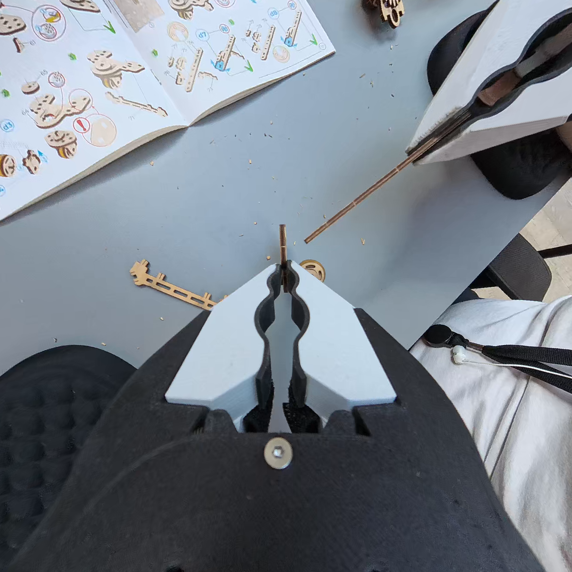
Could you tell me how far apart the spot at (385, 354) and the spot at (158, 325) really are, in cm? Tell me briefly.
I get 16.3 cm.
How far from the camera would you say the spot at (260, 3) is, in cm? Tell me briefly.
Its depth is about 20.2 cm.
From where the camera is, is the spot at (385, 354) the more distant one compared to the spot at (187, 49)?
Nope
Depth estimate for the spot at (497, 123), please. Answer in cm. Tell me briefly.
About 11.3 cm.
I need to know which of the spot at (413, 157) and the spot at (474, 267) is farther from the camera. Tell me briefly.
The more distant is the spot at (474, 267).
Tell me the distance from the viewpoint to the spot at (158, 325). Answer in cm. Tell me briefly.
Roughly 17.9 cm from the viewpoint.
